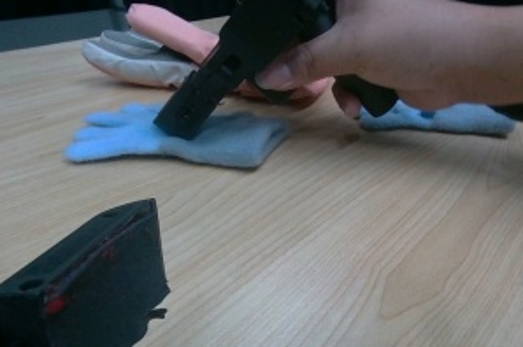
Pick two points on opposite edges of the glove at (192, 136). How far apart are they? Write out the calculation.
Real size ≈ 14.0 cm
Edge pixels: (77, 131), (284, 140)
Size in pixels = √((284 - 77)² + (140 - 131)²) = 207 px
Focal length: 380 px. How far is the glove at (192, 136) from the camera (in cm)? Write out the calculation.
Distance = focal length · real size / size in pixels = 380 · 14.0 / 207 = 25.7 cm
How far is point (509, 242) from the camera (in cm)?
19.5
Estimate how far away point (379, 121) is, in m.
0.291
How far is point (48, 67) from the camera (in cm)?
37.0
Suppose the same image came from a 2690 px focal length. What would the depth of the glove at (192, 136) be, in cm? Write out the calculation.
Distance = focal length · real size / size in pixels = 2690 · 14.0 / 207 = 181.9 cm
